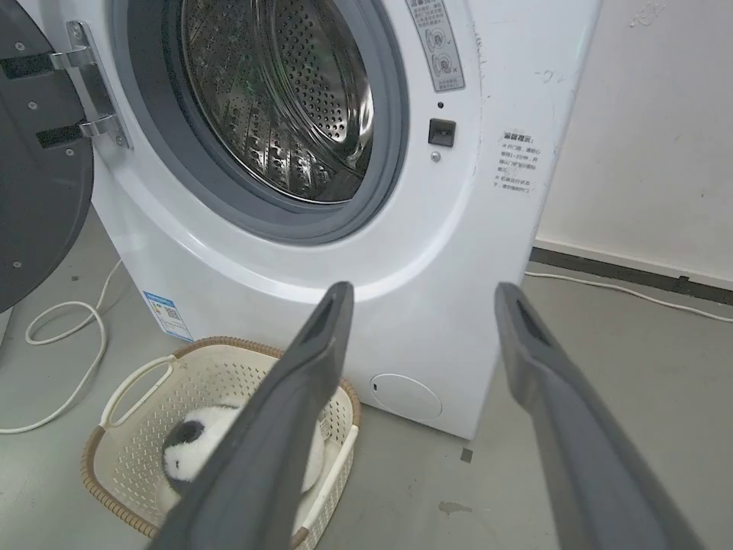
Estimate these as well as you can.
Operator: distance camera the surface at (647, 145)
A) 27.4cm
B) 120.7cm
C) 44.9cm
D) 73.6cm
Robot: D)
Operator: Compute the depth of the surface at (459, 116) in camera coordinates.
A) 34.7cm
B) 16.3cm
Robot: A)
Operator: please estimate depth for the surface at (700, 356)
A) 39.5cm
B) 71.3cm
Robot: B)
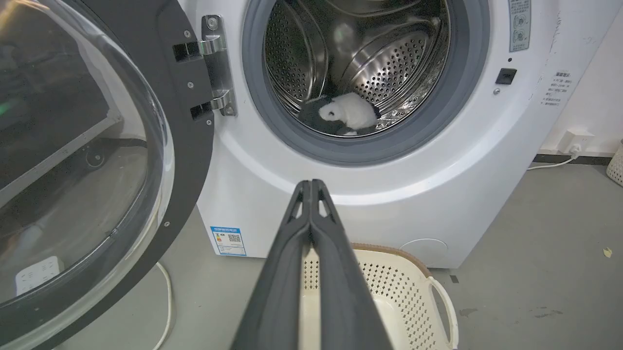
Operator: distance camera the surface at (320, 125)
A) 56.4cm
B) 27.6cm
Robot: A)
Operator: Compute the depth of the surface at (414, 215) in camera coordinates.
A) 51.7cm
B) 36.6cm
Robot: A)
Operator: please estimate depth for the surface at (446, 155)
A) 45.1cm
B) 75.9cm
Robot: A)
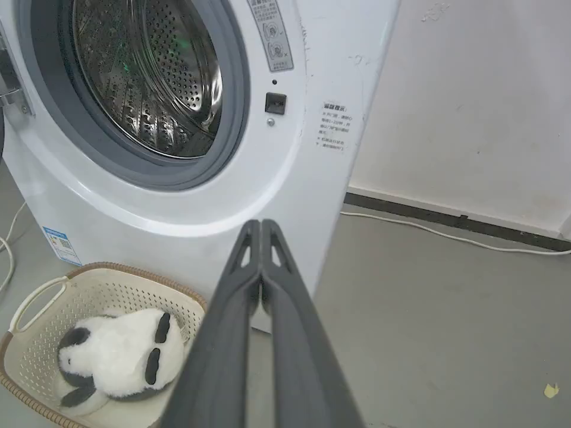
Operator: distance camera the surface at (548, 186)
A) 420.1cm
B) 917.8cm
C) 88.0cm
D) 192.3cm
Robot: C)
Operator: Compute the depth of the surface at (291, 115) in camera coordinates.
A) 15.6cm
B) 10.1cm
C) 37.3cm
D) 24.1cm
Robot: C)
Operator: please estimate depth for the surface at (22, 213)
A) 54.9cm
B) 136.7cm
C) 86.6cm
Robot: C)
